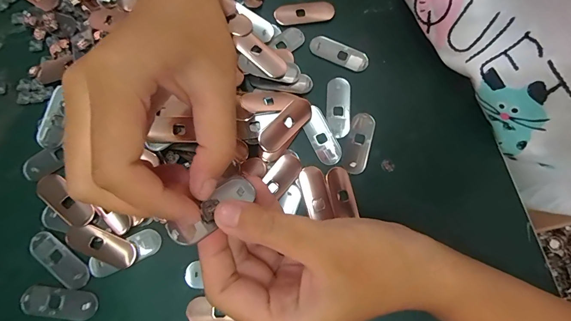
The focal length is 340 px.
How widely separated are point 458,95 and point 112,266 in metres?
0.295

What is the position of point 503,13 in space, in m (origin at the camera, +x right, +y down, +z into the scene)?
(0.143, -0.096, 0.224)

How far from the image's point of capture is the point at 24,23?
28.1 centimetres

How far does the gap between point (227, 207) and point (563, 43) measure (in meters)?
0.206

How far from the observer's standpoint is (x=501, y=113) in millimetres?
240

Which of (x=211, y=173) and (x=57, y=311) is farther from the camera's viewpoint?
(x=57, y=311)

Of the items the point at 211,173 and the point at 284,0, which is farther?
the point at 284,0

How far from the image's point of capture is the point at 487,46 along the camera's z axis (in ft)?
0.783

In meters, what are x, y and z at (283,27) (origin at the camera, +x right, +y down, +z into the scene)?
(-0.002, -0.112, 0.287)

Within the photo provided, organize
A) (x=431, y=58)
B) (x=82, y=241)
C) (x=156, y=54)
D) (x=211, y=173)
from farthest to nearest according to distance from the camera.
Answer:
1. (x=431, y=58)
2. (x=82, y=241)
3. (x=211, y=173)
4. (x=156, y=54)

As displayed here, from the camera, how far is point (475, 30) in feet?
0.790

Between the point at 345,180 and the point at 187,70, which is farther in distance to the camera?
the point at 345,180

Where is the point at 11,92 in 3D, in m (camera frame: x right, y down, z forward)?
(-0.215, -0.054, 0.268)

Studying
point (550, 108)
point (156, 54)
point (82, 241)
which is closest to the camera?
point (156, 54)

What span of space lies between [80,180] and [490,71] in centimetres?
25.2

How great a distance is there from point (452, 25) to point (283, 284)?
214 mm

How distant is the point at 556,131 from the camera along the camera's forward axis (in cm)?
22.3

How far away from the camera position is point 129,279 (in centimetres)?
23.7

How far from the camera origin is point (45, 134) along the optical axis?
25.2 cm

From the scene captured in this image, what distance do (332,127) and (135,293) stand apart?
186 mm

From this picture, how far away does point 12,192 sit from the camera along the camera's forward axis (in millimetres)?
249

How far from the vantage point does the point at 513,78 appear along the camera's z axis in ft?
0.717

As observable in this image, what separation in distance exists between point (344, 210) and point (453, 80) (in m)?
0.140
